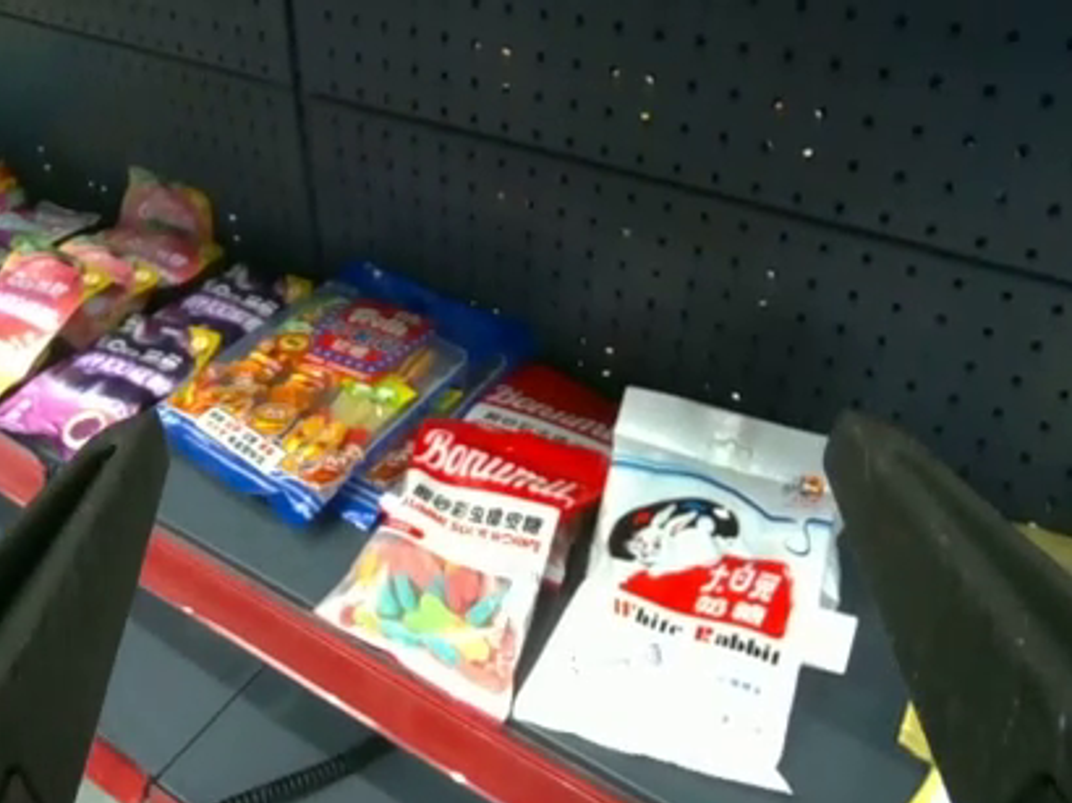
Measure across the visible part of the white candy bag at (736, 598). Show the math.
Actual size ≈ 14.0 cm
Opposite edges: (594, 555), (851, 633)
Size in pixels = √((851 - 594)² + (633 - 555)²) = 269 px
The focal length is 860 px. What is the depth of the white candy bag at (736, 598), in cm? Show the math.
Depth = focal length · actual size / size in pixels = 860 · 14.0 / 269 = 44.8 cm
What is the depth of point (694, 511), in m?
0.49
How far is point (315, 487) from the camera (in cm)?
54.3
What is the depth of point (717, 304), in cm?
57.2
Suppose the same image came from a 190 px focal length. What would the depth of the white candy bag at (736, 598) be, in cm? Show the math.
Depth = focal length · actual size / size in pixels = 190 · 14.0 / 269 = 9.9 cm
